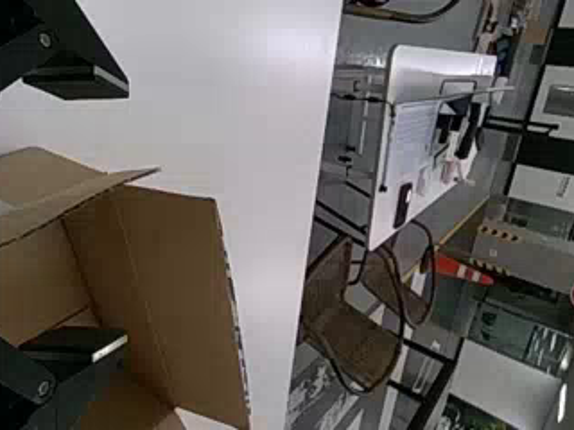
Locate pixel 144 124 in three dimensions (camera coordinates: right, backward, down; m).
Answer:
(-0.130, -0.359, -0.083)

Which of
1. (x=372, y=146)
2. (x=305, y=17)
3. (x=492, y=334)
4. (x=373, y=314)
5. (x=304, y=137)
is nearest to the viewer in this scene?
(x=305, y=17)

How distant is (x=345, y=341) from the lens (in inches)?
69.12

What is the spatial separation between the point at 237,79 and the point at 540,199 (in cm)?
1022.6

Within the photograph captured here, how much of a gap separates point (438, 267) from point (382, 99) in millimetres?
4032

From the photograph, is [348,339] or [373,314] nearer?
[348,339]

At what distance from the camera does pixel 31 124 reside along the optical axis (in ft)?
0.948

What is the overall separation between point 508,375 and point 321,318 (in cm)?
875.4

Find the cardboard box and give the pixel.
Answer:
(173,296)

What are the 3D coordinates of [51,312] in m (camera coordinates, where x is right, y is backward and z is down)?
(-0.197, -0.330, 0.082)

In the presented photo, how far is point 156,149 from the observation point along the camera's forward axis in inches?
14.85

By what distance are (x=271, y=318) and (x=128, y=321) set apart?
33.8 cm

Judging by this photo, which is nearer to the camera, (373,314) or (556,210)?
(373,314)

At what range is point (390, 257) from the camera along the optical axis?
5.785 ft

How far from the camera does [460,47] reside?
355.7 centimetres

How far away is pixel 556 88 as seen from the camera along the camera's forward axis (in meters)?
8.040

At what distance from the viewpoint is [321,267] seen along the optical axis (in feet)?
5.159

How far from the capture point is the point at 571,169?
8233 millimetres
